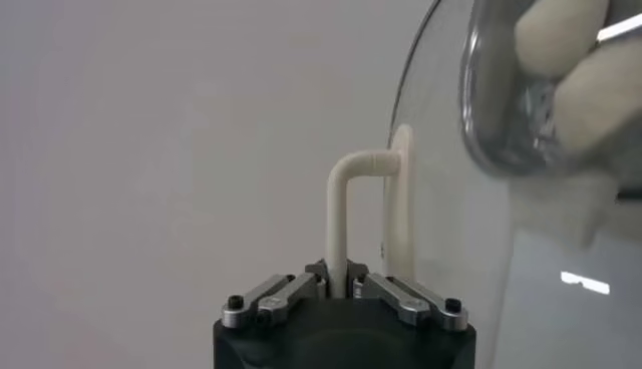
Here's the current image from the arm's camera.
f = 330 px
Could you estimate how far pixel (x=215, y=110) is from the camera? About 56.0 cm
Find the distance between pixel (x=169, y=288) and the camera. About 55.1 cm
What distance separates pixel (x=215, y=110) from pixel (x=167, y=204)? About 17.8 cm
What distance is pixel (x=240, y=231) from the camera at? About 55.1 cm
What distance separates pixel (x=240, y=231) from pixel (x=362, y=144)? About 25.1 cm
